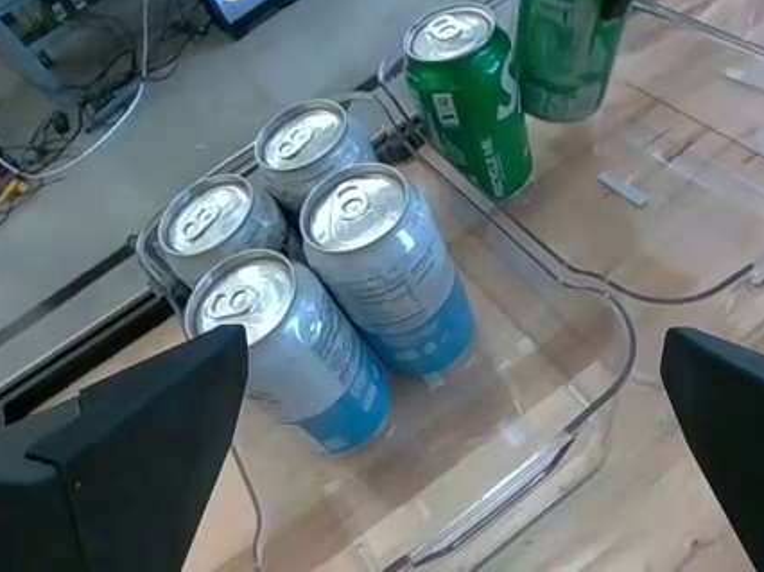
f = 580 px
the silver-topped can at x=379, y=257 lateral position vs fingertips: Left: 2.1 centimetres.
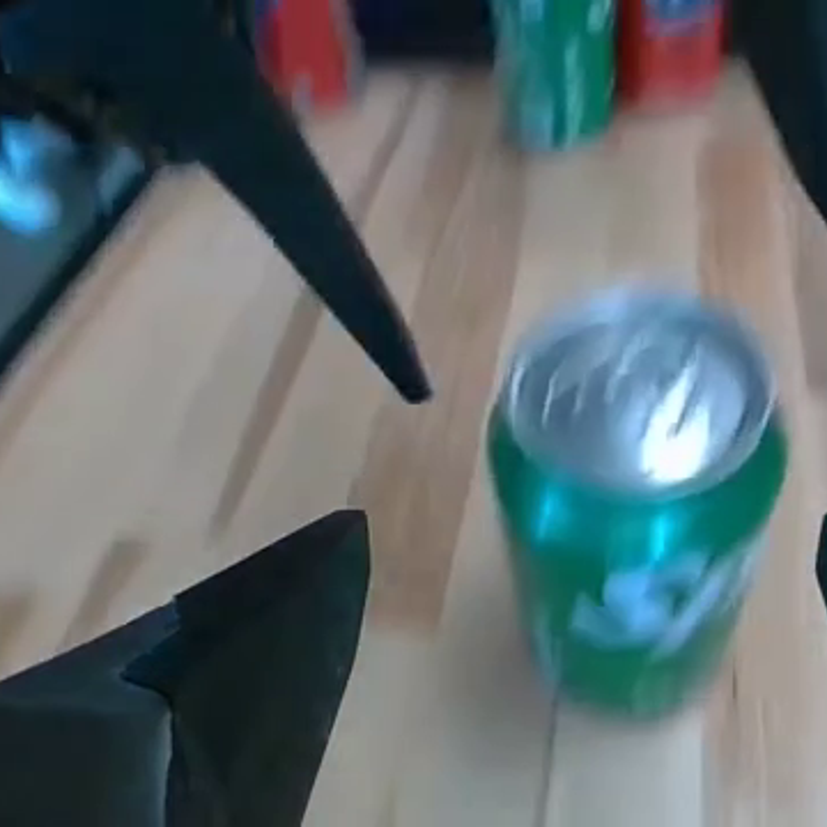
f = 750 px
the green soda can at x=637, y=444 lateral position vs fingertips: Right: 1.1 centimetres.
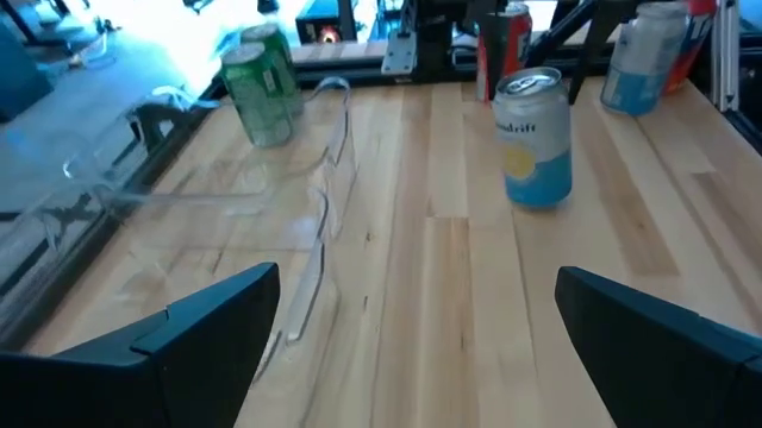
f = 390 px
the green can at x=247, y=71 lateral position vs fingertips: Left: 17.4 centimetres.
